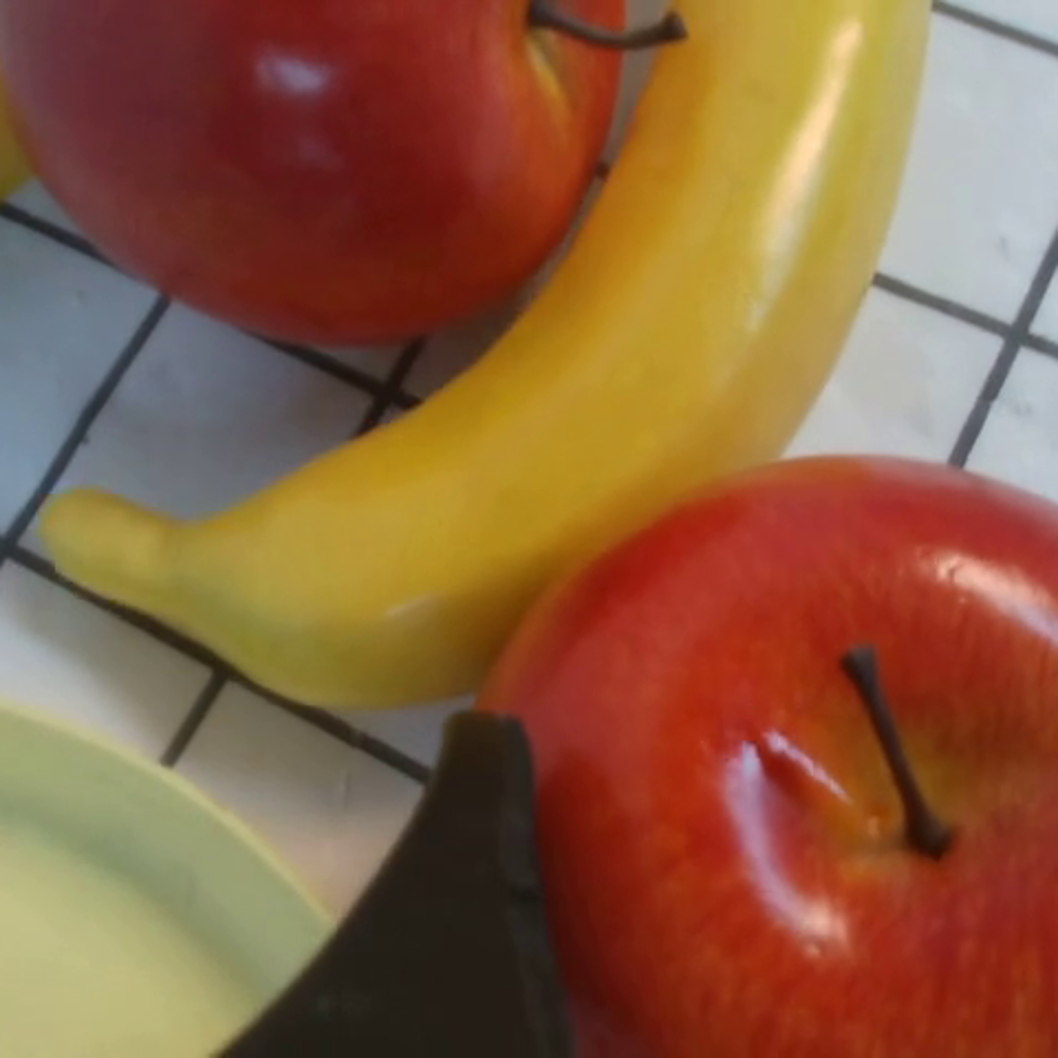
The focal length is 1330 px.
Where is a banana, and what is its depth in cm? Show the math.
Location: (362, 585)
Edge pixels: (205, 643), (920, 80)
Size in pixels = √((920 − 205)² + (643 − 80)²) = 910 px
True size ≈ 11.7 cm
Depth = focal length × true size ÷ size in pixels = 1330 × 11.7 ÷ 910 = 17.1 cm
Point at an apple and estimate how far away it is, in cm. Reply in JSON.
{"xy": [832, 706], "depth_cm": 10.6}
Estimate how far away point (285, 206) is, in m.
0.149
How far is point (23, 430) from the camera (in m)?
0.204
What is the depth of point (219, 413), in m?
0.201
